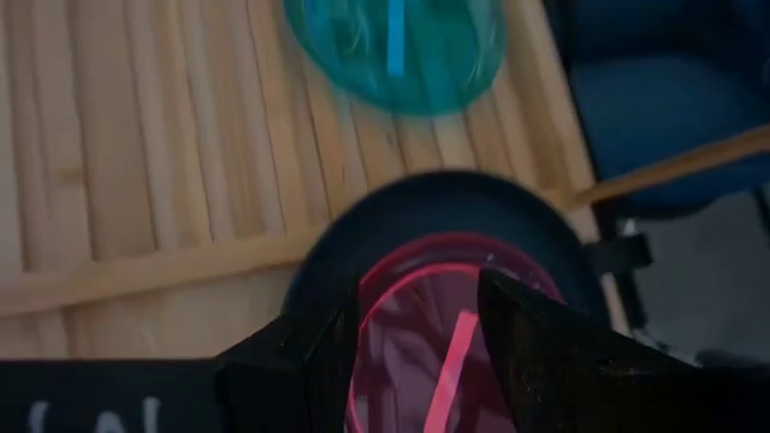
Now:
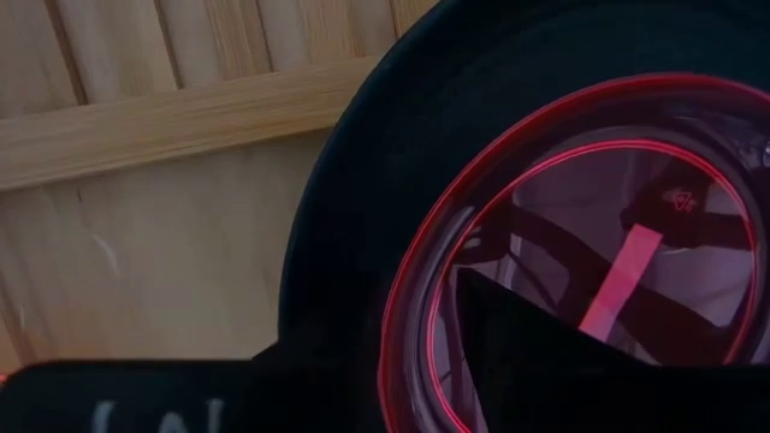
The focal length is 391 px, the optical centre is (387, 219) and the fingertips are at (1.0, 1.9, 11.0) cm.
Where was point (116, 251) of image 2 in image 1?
[155, 338]
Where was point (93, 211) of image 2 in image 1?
[148, 314]
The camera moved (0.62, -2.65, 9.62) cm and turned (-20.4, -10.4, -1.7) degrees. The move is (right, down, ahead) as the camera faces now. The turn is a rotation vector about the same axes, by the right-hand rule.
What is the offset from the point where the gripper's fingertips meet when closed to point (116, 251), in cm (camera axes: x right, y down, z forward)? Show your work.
Match in image 1: (155, 338)
Lens distortion: small
Corrected for the turn = (155, 338) rotated by (20.4, 10.4, 1.7) degrees = (248, 186)
Parallax in x = 248 - 116 = 132 px
Pixels from centre = 248 - 387 = -139 px
Depth = (focal length × move right - pixels from centre × move ahead) / parallax = (391 × 0.62 - (-139) × 9.62) / 132 = (242.42 - (-1337.18)) / 132 = 1579.6 / 132 = 12.0 cm
Right of the camera = (x - centre x) × depth / focal length = (116 - 387) × 12.0 / 391 = -8.3 cm
Down from the camera = (y - centre y) × depth / focal length = (251 - 219) × 12.0 / 391 = 1.0 cm
Offset = (right, down, depth) - fingertips = (-8.3, 1.0, 12.0) - (1.0, 1.9, 11.0) = (-9.3, -0.9, 1.0) cm
Between the fingers? no
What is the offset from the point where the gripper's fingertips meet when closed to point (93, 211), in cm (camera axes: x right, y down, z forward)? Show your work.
Match in image 1: (148, 314)
Lens distortion: small
Corrected for the turn = (148, 314) rotated by (20.4, 10.4, 1.7) degrees = (240, 165)
Parallax in x = 240 - 93 = 147 px
Pixels from centre = 240 - 387 = -147 px
Depth = (focal length × move right - pixels from centre × move ahead) / parallax = (391 × 0.62 - (-147) × 9.62) / 147 = (242.42 - (-1414.14)) / 147 = 1656.56 / 147 = 11.3 cm
Right of the camera ≈ -8.7 cm
Down from the camera ≈ -0.3 cm
Offset = (right, down, depth) - fingertips = (-8.7, -0.3, 11.3) - (1.0, 1.9, 11.0) = (-9.7, -2.2, 0.3) cm
Between the fingers? no
